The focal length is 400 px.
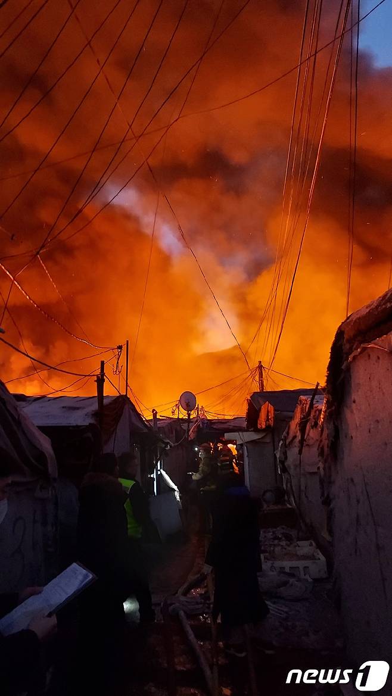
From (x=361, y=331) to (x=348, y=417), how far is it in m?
0.99

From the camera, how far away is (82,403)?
352 inches

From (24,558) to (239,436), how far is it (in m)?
11.2

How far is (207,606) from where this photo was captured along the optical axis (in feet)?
19.9

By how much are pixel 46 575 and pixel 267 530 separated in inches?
265

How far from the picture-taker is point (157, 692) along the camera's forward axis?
4.04m

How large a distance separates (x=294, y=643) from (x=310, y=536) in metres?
4.72

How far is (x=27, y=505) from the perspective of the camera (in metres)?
5.02

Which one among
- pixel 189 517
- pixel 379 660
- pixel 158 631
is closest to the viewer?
pixel 379 660

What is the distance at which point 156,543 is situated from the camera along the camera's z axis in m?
10.3

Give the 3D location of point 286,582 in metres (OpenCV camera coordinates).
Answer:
(1.51, 3.92, 6.73)

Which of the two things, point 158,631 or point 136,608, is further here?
point 136,608

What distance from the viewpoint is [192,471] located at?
2397 centimetres

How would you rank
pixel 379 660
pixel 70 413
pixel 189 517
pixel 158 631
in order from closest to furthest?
pixel 379 660
pixel 158 631
pixel 70 413
pixel 189 517

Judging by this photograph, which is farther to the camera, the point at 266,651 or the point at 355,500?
the point at 266,651

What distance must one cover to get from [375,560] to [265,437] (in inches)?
461

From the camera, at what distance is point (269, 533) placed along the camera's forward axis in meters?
10.3

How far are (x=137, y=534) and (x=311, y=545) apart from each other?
4198 mm

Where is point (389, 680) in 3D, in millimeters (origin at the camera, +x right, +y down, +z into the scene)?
(1424, 2448, 2971)

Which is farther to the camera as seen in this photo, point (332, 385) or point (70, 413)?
point (70, 413)

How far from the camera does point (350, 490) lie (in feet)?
13.1

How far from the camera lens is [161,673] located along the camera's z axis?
4.36 m

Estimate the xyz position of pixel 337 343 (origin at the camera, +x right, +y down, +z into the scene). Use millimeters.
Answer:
(1446, -49, 4121)
